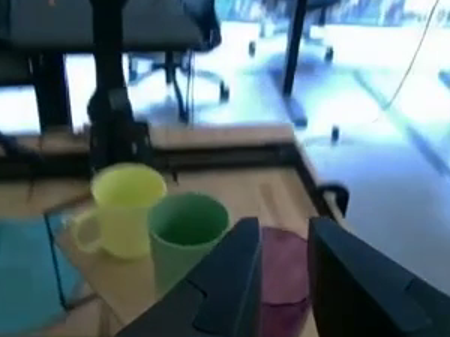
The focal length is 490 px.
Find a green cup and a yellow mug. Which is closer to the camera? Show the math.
Green cup: pixel (189, 219), depth ≈ 54.5 cm
Yellow mug: pixel (129, 187), depth ≈ 62.4 cm
Compare the depths: 54.5 < 62.4
Closer to the camera: green cup
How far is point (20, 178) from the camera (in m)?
0.959
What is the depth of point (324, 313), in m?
0.091
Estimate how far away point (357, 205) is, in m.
2.489
